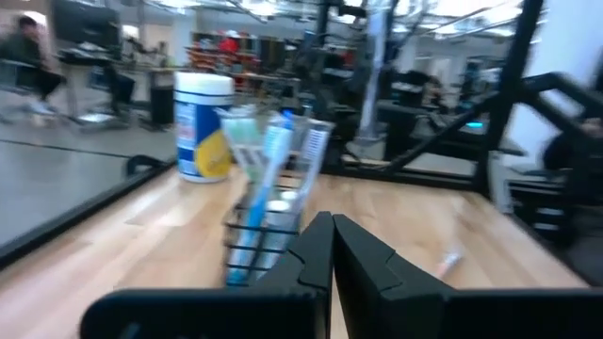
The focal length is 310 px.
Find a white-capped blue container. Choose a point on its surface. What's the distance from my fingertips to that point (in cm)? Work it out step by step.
Where the fingertips would meet: at (332, 226), depth ≈ 11.0 cm
White-capped blue container: at (203, 90), depth ≈ 61.5 cm
Ahead = object depth - fingertip depth = 61.5 - 11.0 = 50.5 cm
Right of the fingertips ≈ -21.3 cm
Down from the fingertips ≈ -18.6 cm
Straight-line distance = √(ahead² + right² + down²) = √(50.5² + (-21.3)² + (-18.6)²) = 57.9 cm
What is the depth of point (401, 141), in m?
1.244
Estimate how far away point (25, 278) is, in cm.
36.9
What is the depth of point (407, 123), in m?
1.243
